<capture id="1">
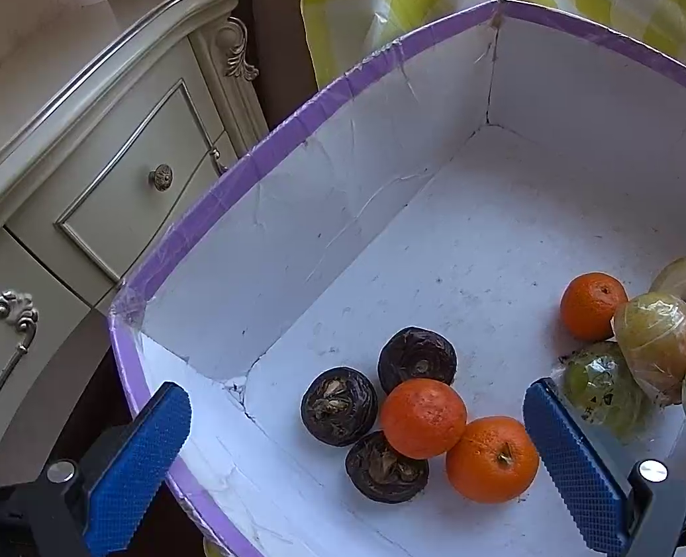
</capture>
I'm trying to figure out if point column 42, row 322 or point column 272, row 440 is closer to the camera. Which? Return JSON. {"estimate": "point column 272, row 440"}
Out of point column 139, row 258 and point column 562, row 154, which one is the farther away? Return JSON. {"estimate": "point column 139, row 258"}
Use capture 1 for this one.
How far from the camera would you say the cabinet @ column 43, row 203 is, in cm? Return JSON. {"estimate_cm": 28.3}
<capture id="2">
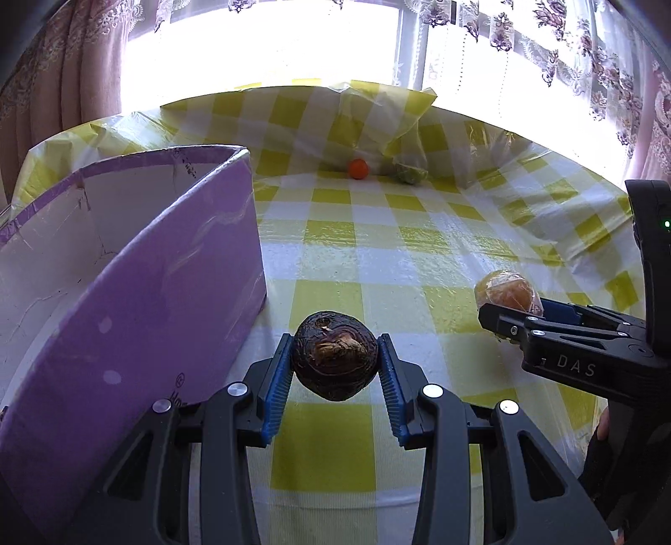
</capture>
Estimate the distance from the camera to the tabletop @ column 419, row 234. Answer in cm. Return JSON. {"estimate_cm": 31.1}
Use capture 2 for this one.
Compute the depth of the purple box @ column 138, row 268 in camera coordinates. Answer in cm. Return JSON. {"estimate_cm": 6.1}
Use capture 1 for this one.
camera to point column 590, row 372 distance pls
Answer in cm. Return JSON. {"estimate_cm": 17.8}
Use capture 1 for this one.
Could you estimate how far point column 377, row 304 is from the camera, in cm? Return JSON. {"estimate_cm": 25.0}
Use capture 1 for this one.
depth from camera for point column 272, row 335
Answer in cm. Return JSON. {"estimate_cm": 24.0}
